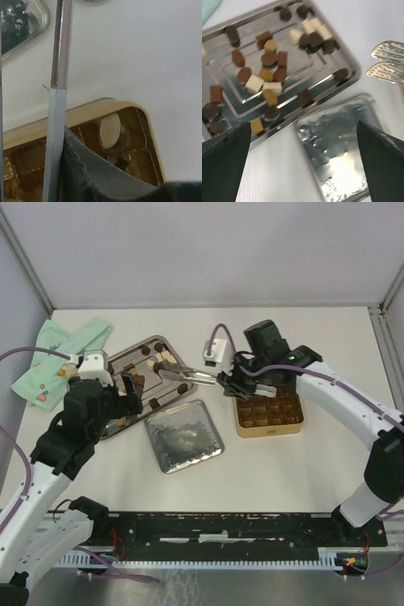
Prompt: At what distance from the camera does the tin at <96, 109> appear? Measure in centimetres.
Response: 28.9

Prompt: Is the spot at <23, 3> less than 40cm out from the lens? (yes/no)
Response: yes

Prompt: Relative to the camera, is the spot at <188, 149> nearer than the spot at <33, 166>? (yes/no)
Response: no

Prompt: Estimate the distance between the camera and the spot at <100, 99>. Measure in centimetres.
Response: 33.3

